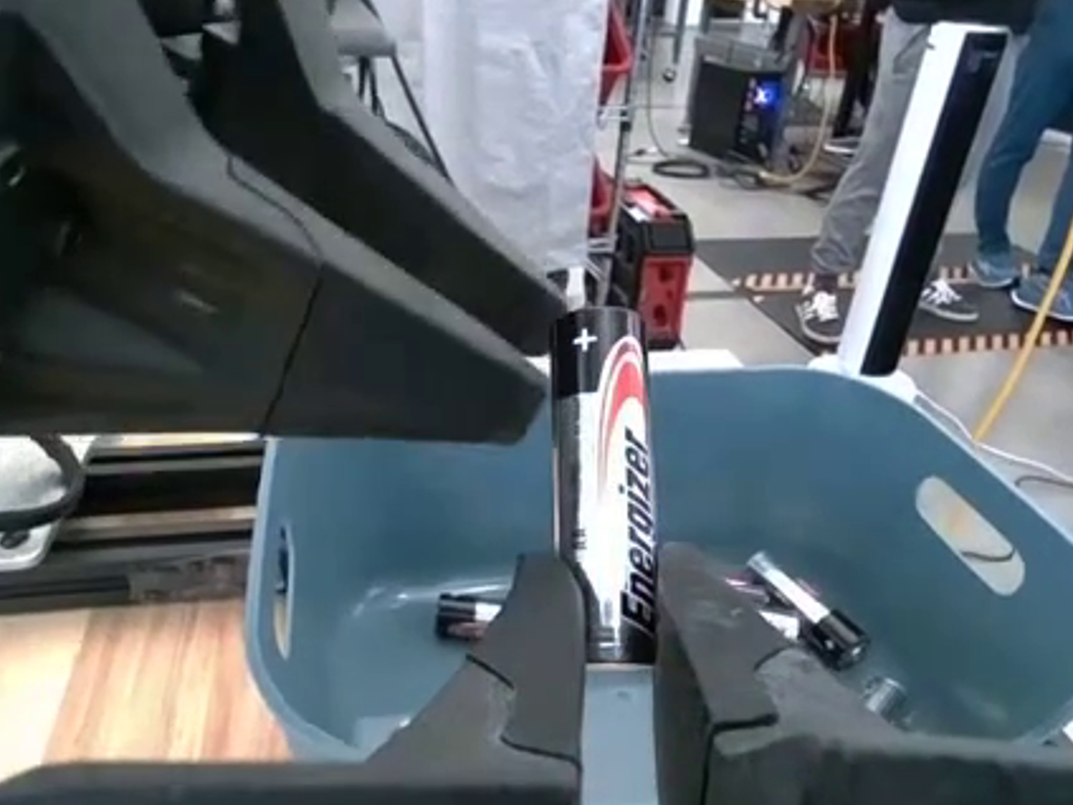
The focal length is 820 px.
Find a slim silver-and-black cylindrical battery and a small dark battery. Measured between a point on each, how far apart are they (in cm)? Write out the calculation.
Slim silver-and-black cylindrical battery: at (606, 537), depth ~ 10.4 cm
Small dark battery: at (831, 631), depth ~ 27.1 cm
Offset in the image plane ~ 10.8 cm
Depth offset = 27.1 - 10.4 = 16.7 cm
Total distance = sqrt(offset in the image plane**2 + depth offset**2) = sqrt(10.8**2 + 16.7**2) = 19.9 cm
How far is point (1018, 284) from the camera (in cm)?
295.5
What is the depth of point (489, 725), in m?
0.063
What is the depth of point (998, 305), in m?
2.907
